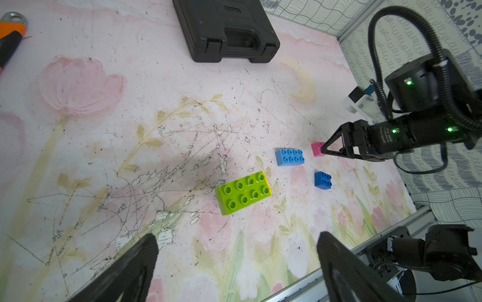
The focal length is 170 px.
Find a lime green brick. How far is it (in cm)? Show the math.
Location: (245, 191)
Edge pixels: (218, 202), (268, 184)
Size in pixels = sqrt((268 - 218)^2 + (202 - 184)^2) = 53 px
Physical size: about 6.7 cm
Distance from the camera = focal length * physical size / size in pixels = 170 * 6.7 / 53 = 21.5 cm
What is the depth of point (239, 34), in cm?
40.4
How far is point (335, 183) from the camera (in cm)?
44.2
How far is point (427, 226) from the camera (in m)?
0.546
